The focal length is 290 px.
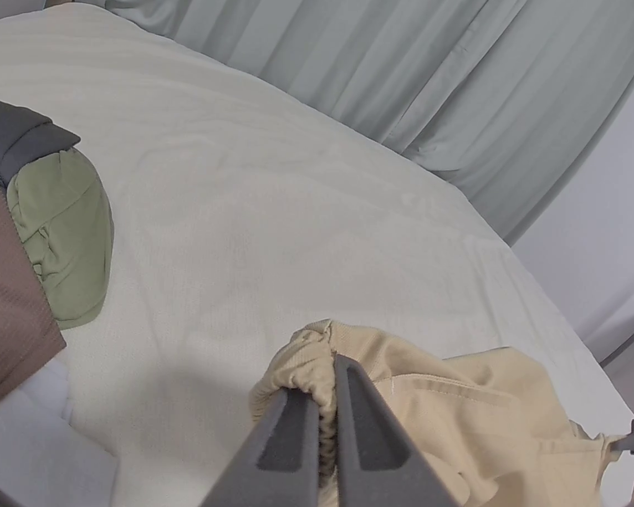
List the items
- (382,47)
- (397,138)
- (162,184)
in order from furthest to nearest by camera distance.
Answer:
(397,138) > (382,47) > (162,184)

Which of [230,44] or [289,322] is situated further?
[230,44]

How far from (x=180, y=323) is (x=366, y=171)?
25.31 inches

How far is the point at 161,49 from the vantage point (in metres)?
0.619

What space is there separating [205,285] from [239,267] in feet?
0.140

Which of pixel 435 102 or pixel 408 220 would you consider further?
pixel 435 102

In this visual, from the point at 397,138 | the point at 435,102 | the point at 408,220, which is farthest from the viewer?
the point at 397,138

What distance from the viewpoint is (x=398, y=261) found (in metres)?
0.465

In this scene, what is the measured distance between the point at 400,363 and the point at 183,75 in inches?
28.61

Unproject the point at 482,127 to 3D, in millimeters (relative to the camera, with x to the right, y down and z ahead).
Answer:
(841, -614, 1225)

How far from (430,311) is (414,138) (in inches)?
45.43

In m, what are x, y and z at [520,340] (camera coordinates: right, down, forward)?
(0.396, 0.183, 0.489)

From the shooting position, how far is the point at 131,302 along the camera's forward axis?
7.78 inches

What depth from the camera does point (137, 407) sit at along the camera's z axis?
15.4cm

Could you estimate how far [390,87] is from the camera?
1086mm

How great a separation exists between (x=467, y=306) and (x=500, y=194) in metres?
1.476

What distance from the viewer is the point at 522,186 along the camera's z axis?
154.6 cm

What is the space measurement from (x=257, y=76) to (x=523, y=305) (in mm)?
1173

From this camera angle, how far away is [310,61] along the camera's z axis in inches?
36.88

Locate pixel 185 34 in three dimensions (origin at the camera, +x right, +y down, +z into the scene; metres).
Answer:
(-0.472, -0.755, 0.776)

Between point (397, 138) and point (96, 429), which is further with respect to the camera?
point (397, 138)

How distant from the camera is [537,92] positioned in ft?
3.636

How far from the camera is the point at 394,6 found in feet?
2.645
